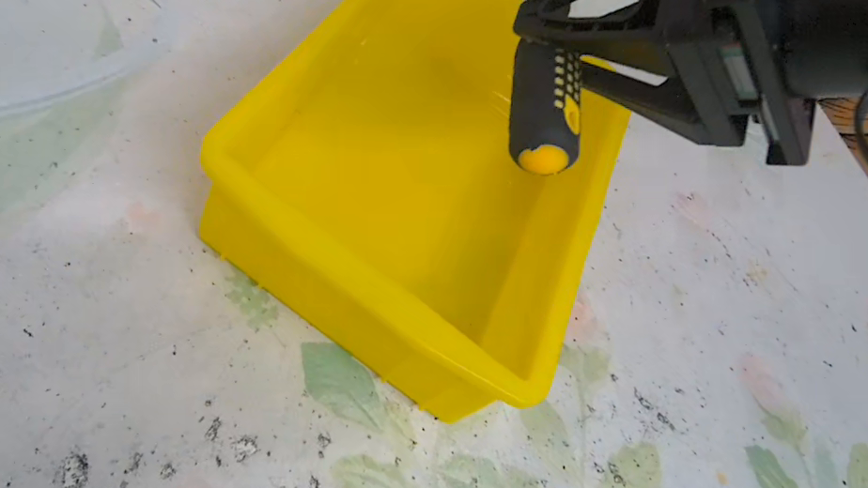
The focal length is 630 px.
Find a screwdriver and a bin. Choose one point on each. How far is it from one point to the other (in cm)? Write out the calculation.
Screwdriver: at (541, 99), depth ≈ 24.6 cm
Bin: at (373, 317), depth ≈ 25.7 cm
Offset in the image plane ≈ 10.5 cm
Depth offset = 25.7 - 24.6 = 1.1 cm
Distance = √(offset in the image plane² + depth offset²) = √(10.5² + 1.1²) = 10.6 cm
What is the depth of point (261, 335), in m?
0.30
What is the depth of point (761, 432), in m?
0.39
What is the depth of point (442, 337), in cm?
25.7
